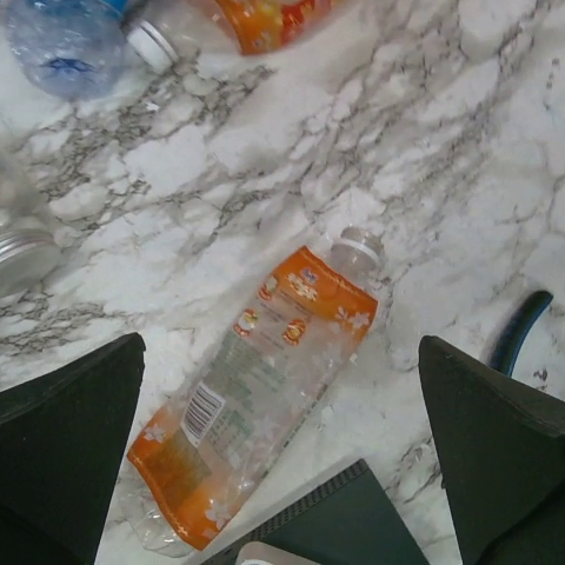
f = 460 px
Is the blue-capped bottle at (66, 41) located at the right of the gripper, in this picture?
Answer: No
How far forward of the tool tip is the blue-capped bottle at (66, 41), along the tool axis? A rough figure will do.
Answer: 220 millimeters or so.
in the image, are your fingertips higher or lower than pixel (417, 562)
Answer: In the image, the fingertips appear higher than pixel (417, 562).
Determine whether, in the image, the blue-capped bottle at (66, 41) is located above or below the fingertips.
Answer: In the image, the blue-capped bottle at (66, 41) is above the fingertips.
